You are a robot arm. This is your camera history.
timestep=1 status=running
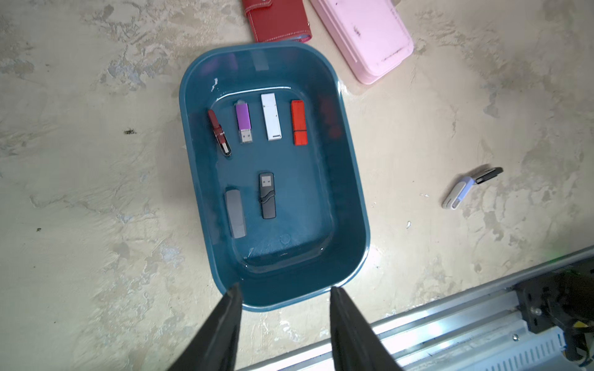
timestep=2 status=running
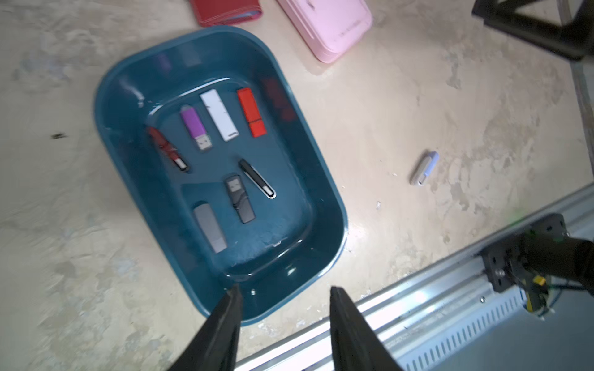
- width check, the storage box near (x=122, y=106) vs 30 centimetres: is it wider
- No.
